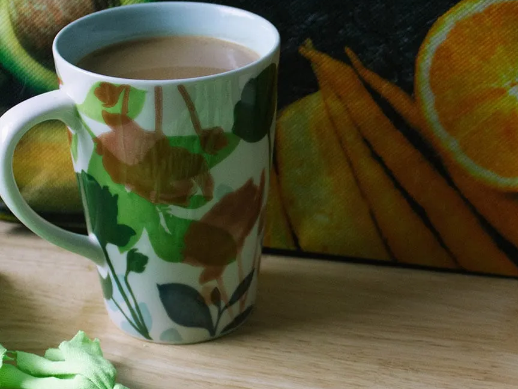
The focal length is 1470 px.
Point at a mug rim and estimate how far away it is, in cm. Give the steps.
Pixel: (175, 7)
Edge pixels: (53, 45), (278, 35)
Size in the image = sqrt((278 - 53)^2 + (45 - 35)^2) = 225 px
Physical size ≈ 9.0 cm
Distance from the camera = focal length * physical size / size in the image = 1470 * 9.0 / 225 = 58.8 cm
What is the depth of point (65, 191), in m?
0.653
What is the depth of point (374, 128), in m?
0.624
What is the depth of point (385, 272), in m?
0.645
